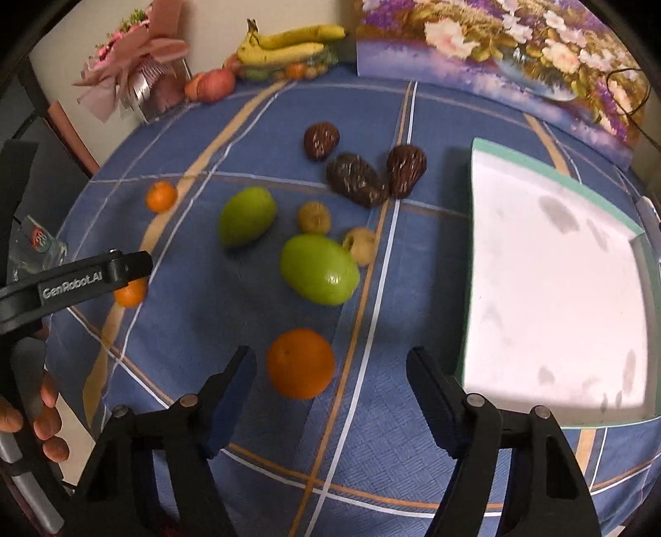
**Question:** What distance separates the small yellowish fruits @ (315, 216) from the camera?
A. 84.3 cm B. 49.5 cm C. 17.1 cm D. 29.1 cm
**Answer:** C

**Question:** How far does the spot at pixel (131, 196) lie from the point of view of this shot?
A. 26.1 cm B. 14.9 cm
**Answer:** A

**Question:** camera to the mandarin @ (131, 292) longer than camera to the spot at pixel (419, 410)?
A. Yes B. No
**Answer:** A

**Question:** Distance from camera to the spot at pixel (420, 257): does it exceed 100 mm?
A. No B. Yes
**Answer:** B

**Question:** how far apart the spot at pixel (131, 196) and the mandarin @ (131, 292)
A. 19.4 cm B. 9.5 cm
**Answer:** A

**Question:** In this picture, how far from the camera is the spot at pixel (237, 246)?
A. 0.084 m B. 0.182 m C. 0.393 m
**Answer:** B

